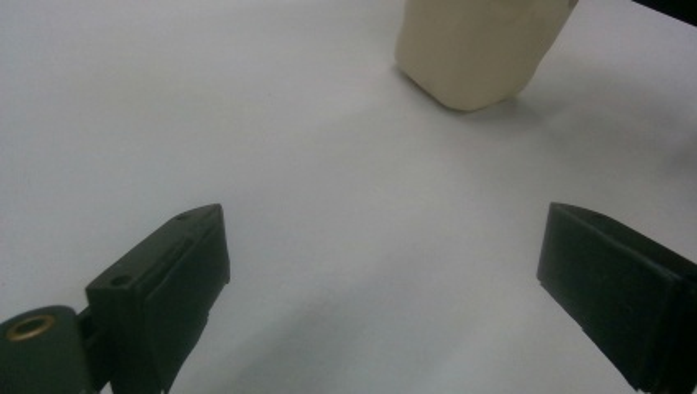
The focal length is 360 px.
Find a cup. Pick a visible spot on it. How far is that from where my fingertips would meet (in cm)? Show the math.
Where the fingertips would meet: pixel (381, 217), depth: about 11.2 cm
Cup: pixel (479, 50), depth: about 20.1 cm
Forward = object depth - fingertip depth = 20.1 - 11.2 = 8.9 cm
Right of the fingertips: about 6.4 cm
Down from the fingertips: about -9.0 cm
Distance = sqrt(forward^2 + right^2 + down^2) = sqrt(8.9^2 + 6.4^2 + (-9.0)^2) = 14.2 cm
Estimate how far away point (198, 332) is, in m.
0.077
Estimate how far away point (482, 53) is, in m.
0.202
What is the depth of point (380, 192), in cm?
18.4
